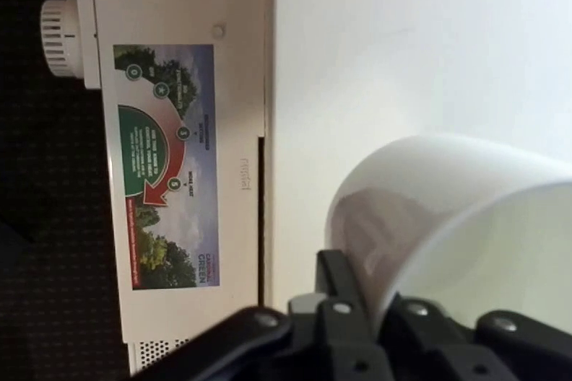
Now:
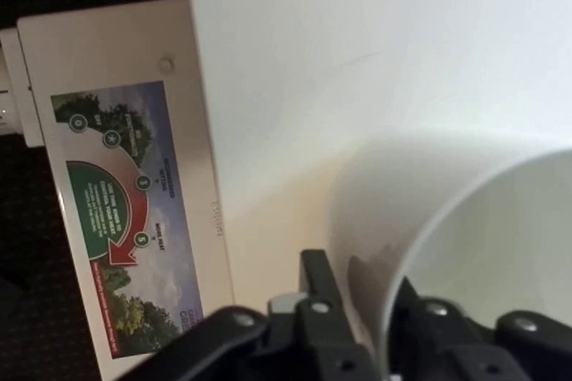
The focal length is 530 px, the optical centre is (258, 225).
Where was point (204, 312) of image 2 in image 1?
[219, 258]
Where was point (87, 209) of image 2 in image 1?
[130, 150]
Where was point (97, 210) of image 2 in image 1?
[138, 152]
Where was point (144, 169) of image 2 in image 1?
[185, 121]
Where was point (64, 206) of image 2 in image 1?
[110, 145]
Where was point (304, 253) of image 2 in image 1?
moved
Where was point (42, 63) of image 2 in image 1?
[111, 15]
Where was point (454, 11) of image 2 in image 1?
[479, 3]
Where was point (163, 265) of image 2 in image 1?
[190, 209]
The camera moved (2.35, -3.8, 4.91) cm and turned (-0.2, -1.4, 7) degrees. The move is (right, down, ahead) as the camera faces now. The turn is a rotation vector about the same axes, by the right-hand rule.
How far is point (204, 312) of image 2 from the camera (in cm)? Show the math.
Match in image 1: (219, 258)
Lens distortion: small
Corrected for the turn = (219, 258) rotated by (0.2, 1.4, -7) degrees = (236, 260)
Disparity in y = 260 - 312 = -52 px
Pixels from centre = 260 - 225 = 35 px
Depth = (focal length · move down - pixels from centre · move ahead) / disparity = (530 · (-3.8) - 35 · 4.91) / (-52) = (-2014 - 171.85) / (-52) = -2185.85 / (-52) = 42.0 cm
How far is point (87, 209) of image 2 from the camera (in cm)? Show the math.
Match in image 1: (130, 150)
Lens distortion: small
Corrected for the turn = (130, 150) rotated by (0.2, 1.4, -7) degrees = (135, 164)
Disparity in x = 135 - 87 = 48 px
Pixels from centre = 135 - 258 = -123 px
Depth = (focal length · move right - pixels from centre · move ahead) / disparity = (530 · 2.35 - (-123) · 4.91) / 48 = (1245.5 - (-603.93)) / 48 = 1849.43 / 48 = 38.5 cm
